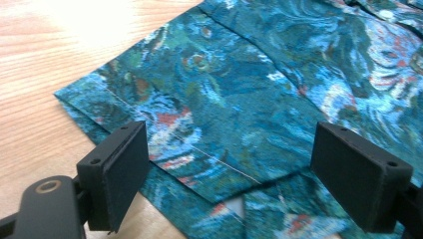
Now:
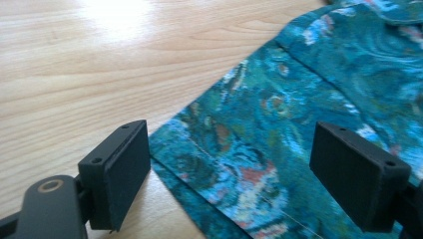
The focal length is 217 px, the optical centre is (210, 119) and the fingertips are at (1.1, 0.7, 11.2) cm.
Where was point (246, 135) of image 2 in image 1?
[165, 87]
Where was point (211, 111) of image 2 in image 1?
[132, 67]
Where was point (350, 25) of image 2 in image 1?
out of view
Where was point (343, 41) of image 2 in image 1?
[262, 5]
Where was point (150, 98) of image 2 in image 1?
[71, 55]
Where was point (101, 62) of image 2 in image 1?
[25, 26]
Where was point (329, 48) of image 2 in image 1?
[246, 10]
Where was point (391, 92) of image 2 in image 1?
[301, 42]
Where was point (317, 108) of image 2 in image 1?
[235, 61]
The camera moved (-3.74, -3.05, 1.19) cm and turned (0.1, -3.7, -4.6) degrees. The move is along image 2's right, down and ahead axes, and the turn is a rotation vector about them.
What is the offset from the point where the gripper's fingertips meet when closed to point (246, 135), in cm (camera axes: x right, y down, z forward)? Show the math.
In image 1: (165, 87)
Lens distortion: small
With the camera's turn undone = (165, 87) rotated by (-0.1, 3.7, 4.6) degrees = (182, 85)
Parallax in x = 182 − 246 = -64 px
Pixels from centre = 182 − 210 = -28 px
Depth = (focal length × move right − pixels from centre × move ahead) / parallax = (217 × (-3.74) − (-28) × 1.19) / (-64) = (-811.58 − (-33.32)) / (-64) = -778.26 / (-64) = 12.2 cm
Right of the camera = (x − centre x) × depth / focal length = (246 − 210) × 12.2 / 217 = 2.0 cm
Down from the camera = (y − centre y) × depth / focal length = (135 − 119) × 12.2 / 217 = 0.9 cm
From the fingertips = (right, down, depth) − fingertips = (2.0, 0.9, 12.2) − (1.1, 0.7, 11.2) = (0.9, 0.2, 1.0) cm
Is that point where the fingertips would close? maybe
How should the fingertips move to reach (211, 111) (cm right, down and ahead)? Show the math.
In image 1: (132, 67)
Lens distortion: small
With the camera's turn undone = (132, 67) rotated by (-0.1, 3.7, 4.6) degrees = (152, 63)
Parallax in x = 152 − 211 = -59 px
Pixels from centre = 152 − 210 = -58 px
Depth = (focal length × move right − pixels from centre × move ahead) / parallax = (217 × (-3.74) − (-58) × 1.19) / (-59) = (-811.58 − (-69.02)) / (-59) = -742.56 / (-59) = 12.6 cm
Right of the camera = (x − centre x) × depth / focal length = (211 − 210) × 12.6 / 217 = 0.1 cm
Down from the camera = (y − centre y) × depth / focal length = (111 − 119) × 12.6 / 217 = -0.5 cm
From the fingertips = (right, down, depth) − fingertips = (0.1, -0.5, 12.6) − (1.1, 0.7, 11.2) = (-1.0, -1.2, 1.4) cm
Is that point where the fingertips would close? no
